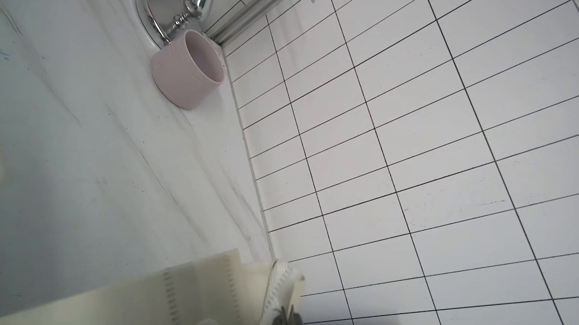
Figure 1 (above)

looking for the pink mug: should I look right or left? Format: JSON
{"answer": "left"}
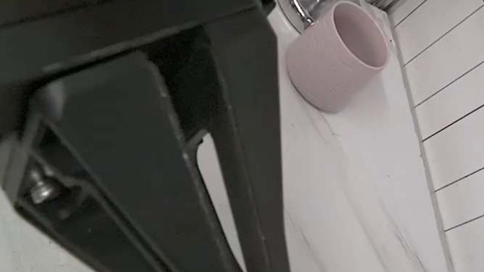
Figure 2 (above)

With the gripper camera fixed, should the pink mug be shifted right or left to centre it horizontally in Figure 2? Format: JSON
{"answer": "left"}
